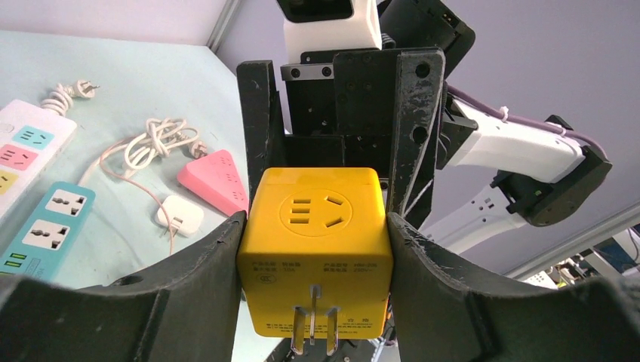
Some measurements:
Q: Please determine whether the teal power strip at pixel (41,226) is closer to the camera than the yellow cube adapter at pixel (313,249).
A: no
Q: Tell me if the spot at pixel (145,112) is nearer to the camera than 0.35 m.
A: no
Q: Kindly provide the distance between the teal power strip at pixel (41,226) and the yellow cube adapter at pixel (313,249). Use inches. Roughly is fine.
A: 16 in
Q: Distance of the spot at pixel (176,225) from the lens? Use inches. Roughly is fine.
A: 19 in
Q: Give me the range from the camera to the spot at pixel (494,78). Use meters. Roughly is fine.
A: 0.69 m
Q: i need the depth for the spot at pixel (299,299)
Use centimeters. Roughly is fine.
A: 13 cm
